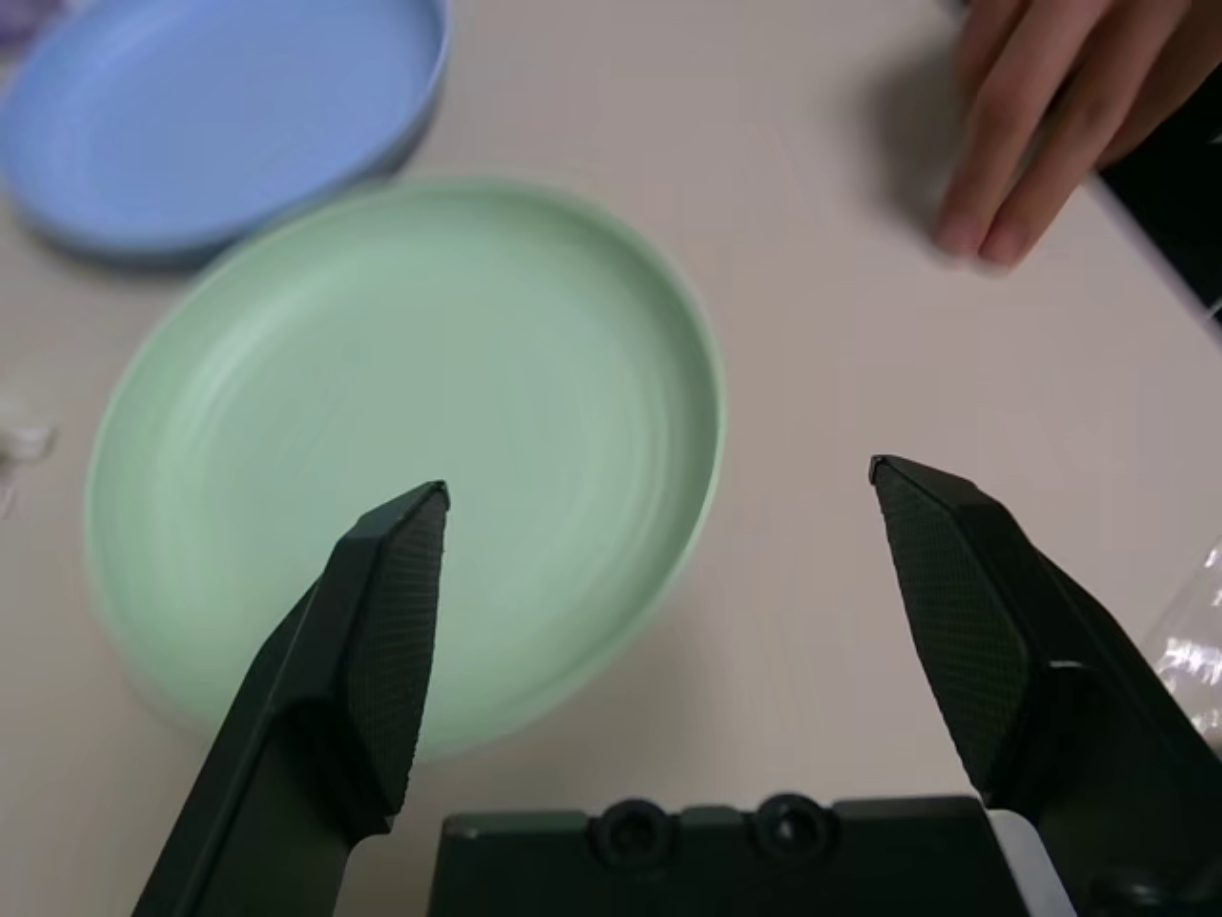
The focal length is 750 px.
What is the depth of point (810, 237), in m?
0.272
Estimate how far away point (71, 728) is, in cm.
21.4
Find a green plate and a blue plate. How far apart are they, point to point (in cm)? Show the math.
Green plate: pixel (482, 335), depth ≈ 26.5 cm
Blue plate: pixel (167, 125), depth ≈ 31.8 cm
Offset across the image ≈ 17.6 cm
Depth offset = 31.8 - 26.5 = 5.3 cm
Straight-line distance = √(offset across the image² + depth offset²) = √(17.6² + 5.3²) = 18.4 cm
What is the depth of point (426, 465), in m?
0.243
